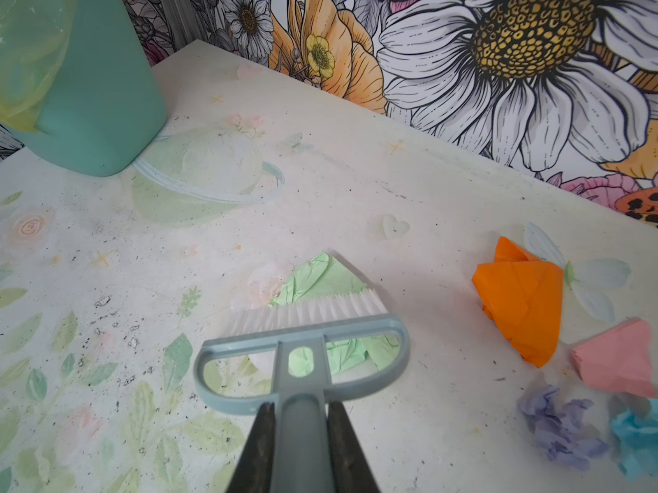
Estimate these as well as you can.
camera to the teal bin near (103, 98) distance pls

About 34.3 cm.

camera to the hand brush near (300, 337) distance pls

About 11.9 cm.

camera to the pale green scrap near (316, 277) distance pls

About 29.4 cm.

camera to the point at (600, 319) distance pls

About 30.2 cm.

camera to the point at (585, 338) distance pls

About 29.1 cm.

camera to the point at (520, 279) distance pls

About 28.9 cm.

